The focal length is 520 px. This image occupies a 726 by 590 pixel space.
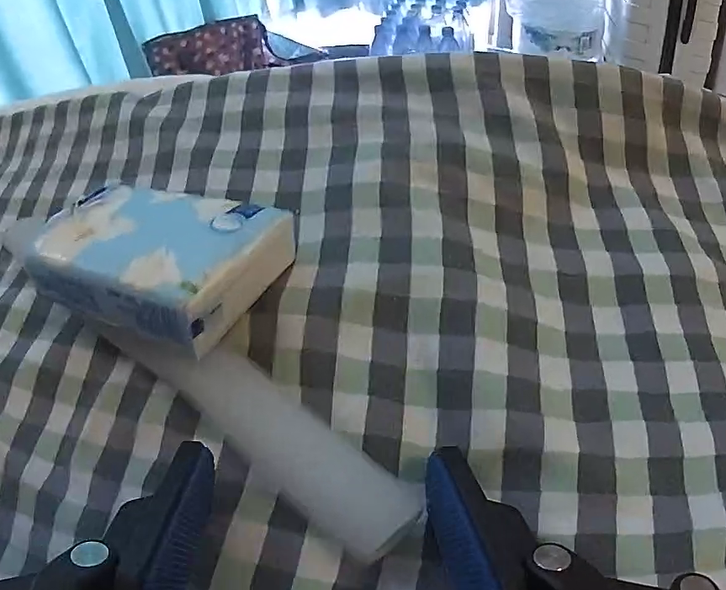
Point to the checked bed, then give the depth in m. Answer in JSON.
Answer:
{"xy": [617, 279], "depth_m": 0.143}

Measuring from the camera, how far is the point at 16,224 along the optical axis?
0.194 meters

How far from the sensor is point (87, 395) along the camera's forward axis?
0.144 meters

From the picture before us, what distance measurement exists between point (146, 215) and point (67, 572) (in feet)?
0.364

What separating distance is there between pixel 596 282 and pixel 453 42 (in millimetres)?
1247

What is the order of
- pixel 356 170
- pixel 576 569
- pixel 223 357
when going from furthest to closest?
pixel 356 170 > pixel 223 357 > pixel 576 569

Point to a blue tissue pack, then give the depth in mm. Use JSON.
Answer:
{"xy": [162, 271], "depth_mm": 127}

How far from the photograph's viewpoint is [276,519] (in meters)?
0.113

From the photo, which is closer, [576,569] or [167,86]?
[576,569]

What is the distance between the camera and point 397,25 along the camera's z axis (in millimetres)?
1236

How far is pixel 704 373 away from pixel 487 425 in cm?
6.5

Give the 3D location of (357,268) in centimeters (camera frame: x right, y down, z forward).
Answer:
(-0.2, -0.8, 15.1)

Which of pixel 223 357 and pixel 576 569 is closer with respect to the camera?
pixel 576 569

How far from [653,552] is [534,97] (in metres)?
0.154

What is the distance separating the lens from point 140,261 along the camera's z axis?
0.130 m

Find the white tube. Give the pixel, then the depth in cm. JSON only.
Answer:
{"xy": [314, 456], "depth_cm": 11.7}

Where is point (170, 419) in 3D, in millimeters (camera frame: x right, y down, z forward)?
(-53, 35, 135)

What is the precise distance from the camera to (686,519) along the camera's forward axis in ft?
0.313

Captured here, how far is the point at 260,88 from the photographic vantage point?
0.202 metres

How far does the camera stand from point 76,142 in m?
0.214
